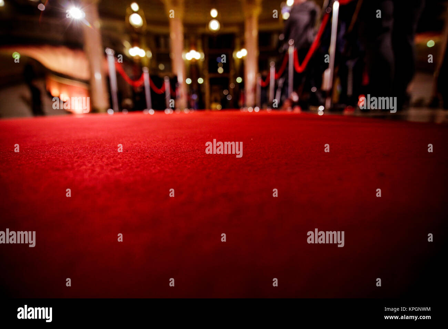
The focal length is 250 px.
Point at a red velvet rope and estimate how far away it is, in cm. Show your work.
Pixel: (312, 48)
Endpoints: (295, 71), (350, 0)
Size in the image = sqrt((350 - 295)^2 + (71 - 0)^2) = 90 px
Physical size: about 94.7 cm
Distance from the camera = focal length * physical size / size in the image = 250 * 94.7 / 90 = 263.1 cm
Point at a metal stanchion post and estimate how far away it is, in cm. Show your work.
Pixel: (112, 78)
Endpoints: (109, 48), (116, 111)
Size in the image = sqrt((116 - 109)^2 + (111 - 48)^2) = 63 px
Physical size: about 91.9 cm
Distance from the camera = focal length * physical size / size in the image = 250 * 91.9 / 63 = 364.7 cm
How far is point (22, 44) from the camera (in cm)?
444.8
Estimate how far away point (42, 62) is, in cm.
454.5
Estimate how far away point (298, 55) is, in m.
3.214
